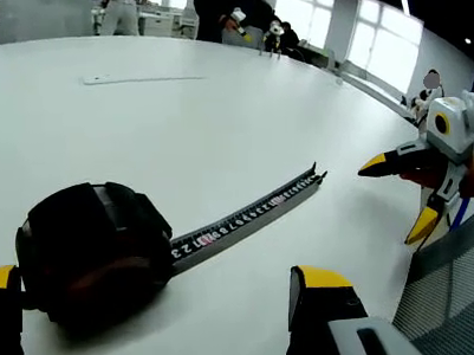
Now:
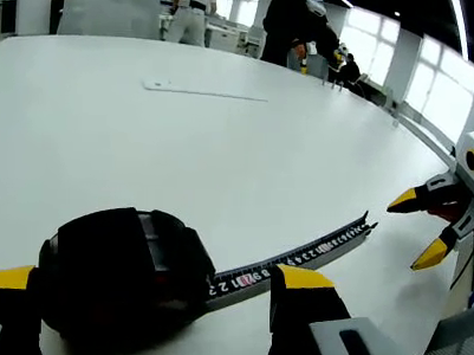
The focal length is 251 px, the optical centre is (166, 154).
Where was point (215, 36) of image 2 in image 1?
[149, 23]
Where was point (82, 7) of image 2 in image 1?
[14, 14]
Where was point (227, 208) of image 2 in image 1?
[178, 180]
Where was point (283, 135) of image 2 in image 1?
[223, 107]
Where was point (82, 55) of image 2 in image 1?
[20, 61]
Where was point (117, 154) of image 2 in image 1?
[68, 149]
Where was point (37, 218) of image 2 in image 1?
[6, 220]
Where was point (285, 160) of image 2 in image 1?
[228, 129]
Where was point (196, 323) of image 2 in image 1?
[170, 286]
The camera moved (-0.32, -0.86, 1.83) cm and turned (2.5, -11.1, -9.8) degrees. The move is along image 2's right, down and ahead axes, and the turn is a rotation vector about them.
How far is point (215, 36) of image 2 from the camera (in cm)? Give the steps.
In image 1: (149, 23)
Lens distortion: too large to triangulate
Depth by eye: about 307.6 cm
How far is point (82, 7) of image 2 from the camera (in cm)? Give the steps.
In image 1: (14, 14)
Lens distortion: too large to triangulate
Depth by eye: about 91.4 cm
